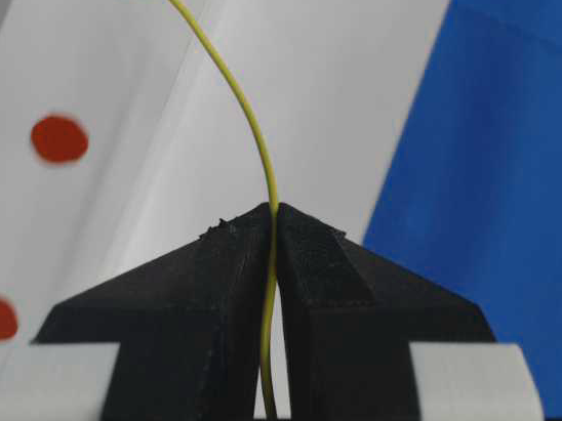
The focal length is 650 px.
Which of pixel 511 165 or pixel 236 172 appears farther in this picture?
pixel 511 165

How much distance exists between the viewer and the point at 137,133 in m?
0.203

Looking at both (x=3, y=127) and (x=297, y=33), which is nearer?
(x=3, y=127)

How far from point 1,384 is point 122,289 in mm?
23

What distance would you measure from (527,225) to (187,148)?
142 millimetres

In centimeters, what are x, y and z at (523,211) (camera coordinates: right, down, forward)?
(9.8, 0.0, 26.5)

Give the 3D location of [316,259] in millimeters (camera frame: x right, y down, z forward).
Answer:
(6, 8, 107)

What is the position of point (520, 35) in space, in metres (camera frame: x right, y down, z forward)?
(0.093, -0.068, 0.254)

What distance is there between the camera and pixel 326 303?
0.281 ft

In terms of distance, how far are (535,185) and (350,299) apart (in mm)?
203

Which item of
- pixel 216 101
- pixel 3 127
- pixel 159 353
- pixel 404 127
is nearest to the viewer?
pixel 159 353

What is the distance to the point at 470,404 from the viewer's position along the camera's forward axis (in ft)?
0.213

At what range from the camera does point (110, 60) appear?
0.198m

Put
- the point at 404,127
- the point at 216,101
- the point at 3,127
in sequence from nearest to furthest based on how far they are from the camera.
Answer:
1. the point at 3,127
2. the point at 216,101
3. the point at 404,127

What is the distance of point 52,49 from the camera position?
7.64 inches

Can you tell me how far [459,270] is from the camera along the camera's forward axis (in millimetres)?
262

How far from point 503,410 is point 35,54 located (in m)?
0.173

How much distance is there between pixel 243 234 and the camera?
123 millimetres

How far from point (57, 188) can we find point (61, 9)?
0.054 meters

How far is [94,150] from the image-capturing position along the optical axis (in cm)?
20.0

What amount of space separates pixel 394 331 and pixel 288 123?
0.160 m

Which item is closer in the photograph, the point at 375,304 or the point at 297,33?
the point at 375,304

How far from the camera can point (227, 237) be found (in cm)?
12.0
